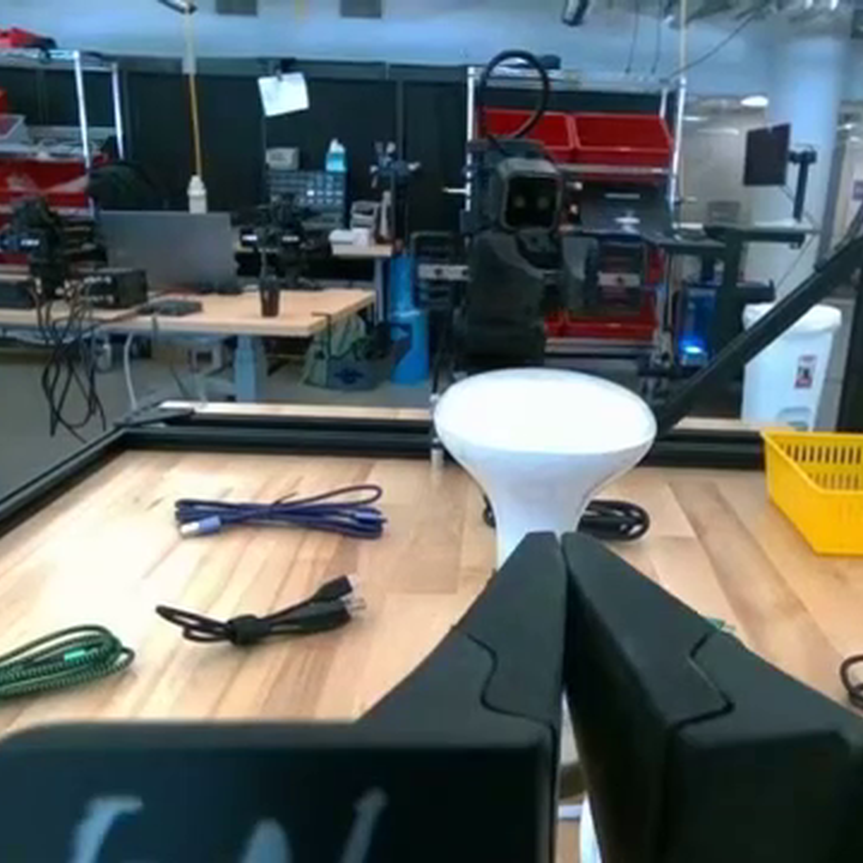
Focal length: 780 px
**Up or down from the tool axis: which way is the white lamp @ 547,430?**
down

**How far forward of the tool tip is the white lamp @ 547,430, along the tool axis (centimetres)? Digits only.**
19

